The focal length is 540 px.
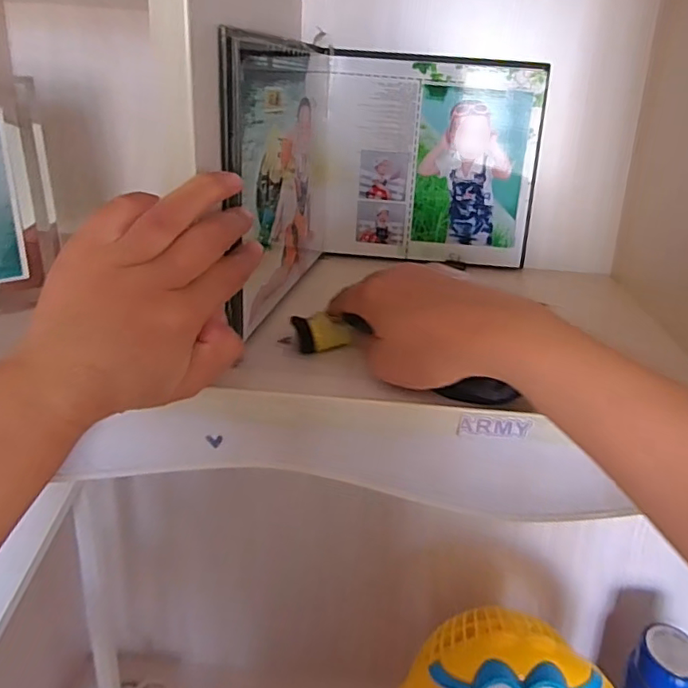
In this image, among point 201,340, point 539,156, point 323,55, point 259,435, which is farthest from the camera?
point 539,156

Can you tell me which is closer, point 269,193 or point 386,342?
point 386,342

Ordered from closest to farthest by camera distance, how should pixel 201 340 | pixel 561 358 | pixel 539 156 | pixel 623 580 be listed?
pixel 561 358, pixel 201 340, pixel 539 156, pixel 623 580

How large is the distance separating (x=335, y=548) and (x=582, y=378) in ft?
1.778

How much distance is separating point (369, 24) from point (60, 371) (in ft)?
1.227

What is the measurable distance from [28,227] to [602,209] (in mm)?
487

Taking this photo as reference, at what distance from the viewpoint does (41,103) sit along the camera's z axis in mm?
522

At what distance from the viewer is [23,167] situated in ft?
1.305

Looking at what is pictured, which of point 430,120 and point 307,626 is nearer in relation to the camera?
point 430,120

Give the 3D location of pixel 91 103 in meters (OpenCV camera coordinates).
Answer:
(-0.243, -0.239, 0.518)

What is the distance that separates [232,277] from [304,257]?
0.563 feet

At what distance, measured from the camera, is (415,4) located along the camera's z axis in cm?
43.1

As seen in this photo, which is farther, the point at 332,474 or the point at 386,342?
the point at 332,474

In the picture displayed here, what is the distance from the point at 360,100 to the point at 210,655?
71.2 cm

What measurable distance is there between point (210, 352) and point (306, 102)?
0.736 ft

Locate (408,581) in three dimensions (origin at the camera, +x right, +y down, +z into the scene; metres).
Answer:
(0.088, 0.278, 0.732)

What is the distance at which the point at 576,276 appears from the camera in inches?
20.52

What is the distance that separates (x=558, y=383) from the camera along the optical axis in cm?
25.5

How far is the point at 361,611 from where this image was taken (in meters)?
0.749

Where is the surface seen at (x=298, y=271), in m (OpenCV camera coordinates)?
(-0.036, -0.066, 0.459)

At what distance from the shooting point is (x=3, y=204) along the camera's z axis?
1.290ft

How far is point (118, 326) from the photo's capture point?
0.280 meters

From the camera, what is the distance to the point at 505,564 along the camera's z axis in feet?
2.361
